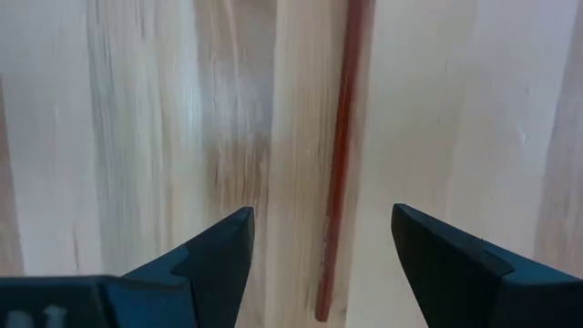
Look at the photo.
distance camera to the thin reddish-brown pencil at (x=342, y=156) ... 14 cm
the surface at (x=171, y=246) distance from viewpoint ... 15 cm
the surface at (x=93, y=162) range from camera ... 15 cm
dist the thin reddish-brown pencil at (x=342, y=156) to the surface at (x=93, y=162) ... 12 cm
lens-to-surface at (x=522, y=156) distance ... 14 cm
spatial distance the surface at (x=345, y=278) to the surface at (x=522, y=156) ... 10 cm
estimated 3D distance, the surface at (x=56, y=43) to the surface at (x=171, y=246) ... 11 cm
